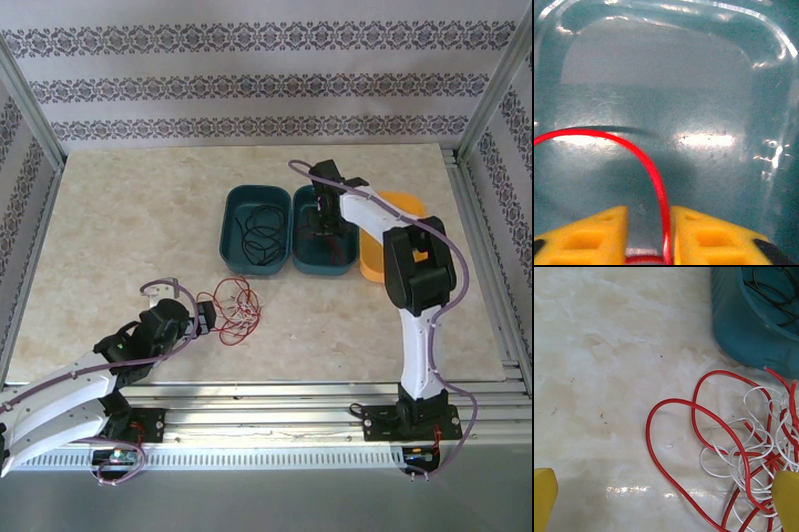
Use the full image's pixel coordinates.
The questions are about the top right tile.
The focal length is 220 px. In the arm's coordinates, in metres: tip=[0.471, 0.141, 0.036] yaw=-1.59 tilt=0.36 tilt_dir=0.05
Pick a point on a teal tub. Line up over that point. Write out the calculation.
Teal tub: pixel (653, 72)
Spot straight below the gripper: (650, 199)
Gap right in the picture ≈ 0.002 m
Gap up in the picture ≈ 0.064 m
Picture right, in the arm's axes = (cos(yaw), sin(yaw)) = (cos(-1.59), sin(-1.59)) = (-0.019, -1.000)
Picture up, in the arm's axes = (-sin(yaw), cos(yaw)) = (1.000, -0.019)
Move = gap right · picture right + gap up · picture up = 0.002 · (-0.019, -1.000) + 0.064 · (1.000, -0.019) = (0.064, -0.003) m
Goal = tip + move = (0.471, 0.141) + (0.064, -0.003) = (0.535, 0.138) m
Length of the move = √(0.064² + (-0.003)²) = 0.064 m
Lined up before moving (within 0.02 m)? 0.064 ≥ 0.02, so no
